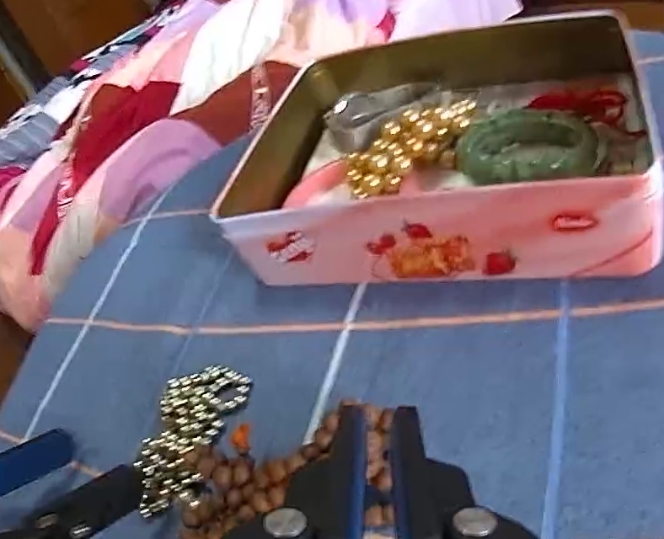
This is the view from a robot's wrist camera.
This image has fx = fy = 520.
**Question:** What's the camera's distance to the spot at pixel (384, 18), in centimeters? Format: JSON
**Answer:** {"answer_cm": 89.2}

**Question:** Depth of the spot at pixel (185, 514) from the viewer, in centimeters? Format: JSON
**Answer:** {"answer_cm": 18.3}

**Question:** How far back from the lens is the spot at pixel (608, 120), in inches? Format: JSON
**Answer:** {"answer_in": 8.7}

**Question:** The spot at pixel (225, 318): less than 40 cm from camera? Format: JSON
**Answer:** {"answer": true}

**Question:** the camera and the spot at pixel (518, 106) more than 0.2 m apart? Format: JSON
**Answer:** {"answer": true}

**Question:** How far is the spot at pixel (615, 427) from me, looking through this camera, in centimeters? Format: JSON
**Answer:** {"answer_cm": 14.1}

